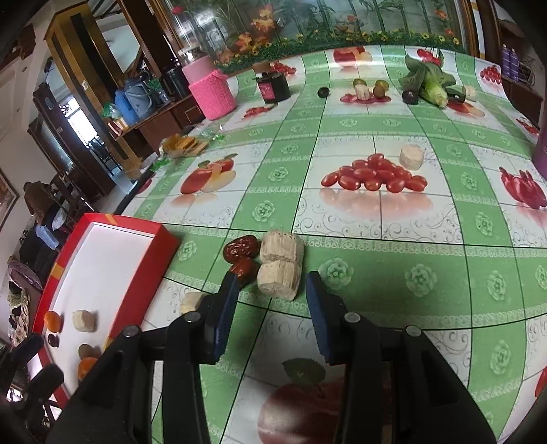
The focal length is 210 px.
If you stretched a string from the green fruit-print tablecloth near (376, 212) straight to the spot at pixel (420, 340), how long would it be?
a: 0.195 m
b: 0.057 m
c: 0.031 m
d: 0.106 m
Answer:
d
Could you estimate how far the spot at pixel (244, 112) is from the camera?
a: 0.127 m
b: 0.381 m
c: 0.220 m
Answer:
b
does the camera sit more than 0.23 m from the spot at pixel (307, 198)
a: No
b: Yes
Answer:
a
The green fruit-print tablecloth near (376, 212) is how far from the camera?
a: 0.098 m
b: 0.065 m
c: 0.146 m
d: 0.219 m
Answer:
c
Okay, the spot at pixel (214, 215) versus the spot at pixel (337, 119): which one's closer to the camera?
a: the spot at pixel (337, 119)
b: the spot at pixel (214, 215)
Answer:
b
Estimate the real-world distance between the spot at pixel (214, 215) and the spot at pixel (365, 129).
a: 0.200 m
b: 0.052 m
c: 0.102 m
d: 0.393 m
Answer:
a
Tell me: the spot at pixel (365, 129) or the spot at pixel (311, 392), which is nearer the camera?
a: the spot at pixel (311, 392)
b: the spot at pixel (365, 129)
Answer:
a
